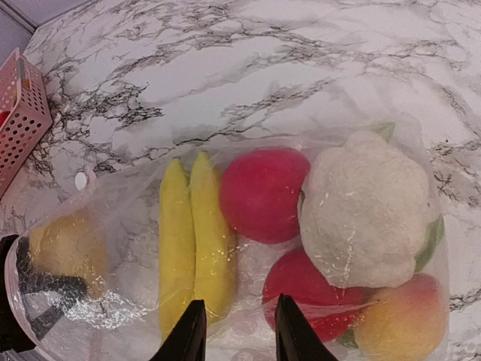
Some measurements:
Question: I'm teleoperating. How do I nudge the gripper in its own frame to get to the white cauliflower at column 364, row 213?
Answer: Seen from the gripper's frame, the fingertips reach the white cauliflower at column 364, row 213 by moving 7.6 centimetres right, 0.5 centimetres up and 5.6 centimetres forward.

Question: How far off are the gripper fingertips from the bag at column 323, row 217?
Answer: From the fingertips, the distance to the bag at column 323, row 217 comes to 8.5 centimetres.

